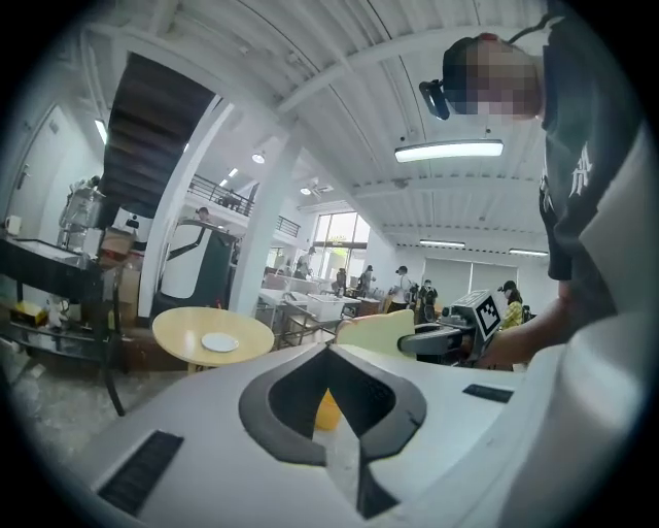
Of the surface at (325, 319) and the surface at (417, 216), the more distant from the viewpoint is the surface at (417, 216).
The z-distance from the camera to the surface at (278, 335) is 1.4 m.
Between the surface at (401, 353) and the surface at (285, 146), the one more in the foreground is the surface at (401, 353).
